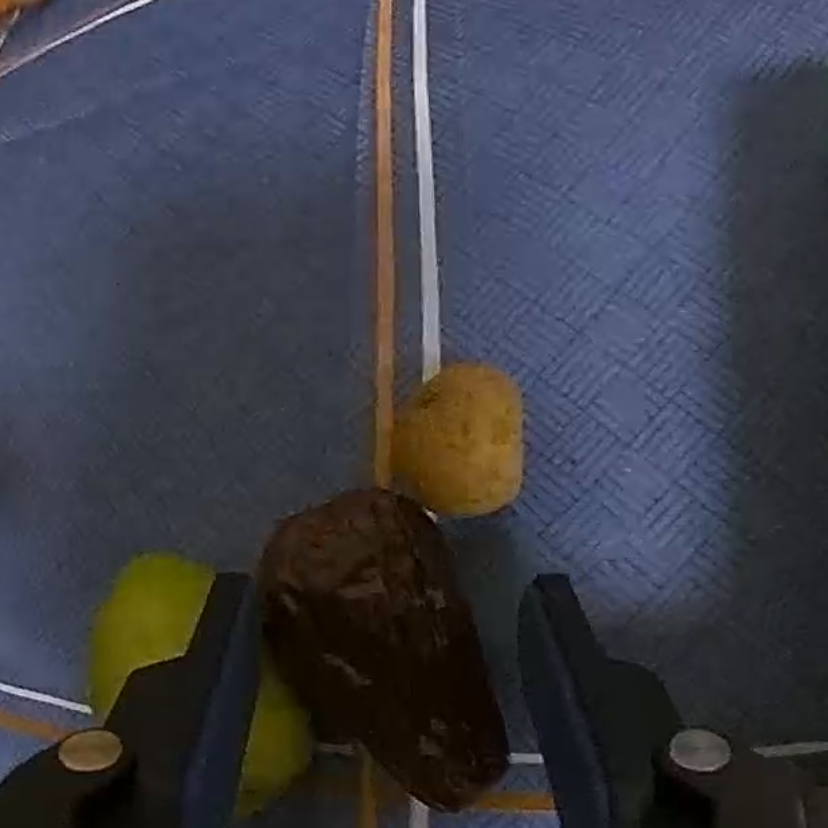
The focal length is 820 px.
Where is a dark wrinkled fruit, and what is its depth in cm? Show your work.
Pixel: (369, 623)
Opposite edges: (295, 690), (473, 624)
Size in pixels = √((473 − 295)² + (690 − 624)²) = 190 px
True size ≈ 2.9 cm
Depth = focal length × true size / size in pixels = 820 × 2.9 / 190 = 12.5 cm
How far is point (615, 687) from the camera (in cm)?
8.6
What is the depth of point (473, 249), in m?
0.163
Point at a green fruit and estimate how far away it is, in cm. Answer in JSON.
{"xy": [153, 604], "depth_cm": 13.1}
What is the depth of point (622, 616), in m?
0.127
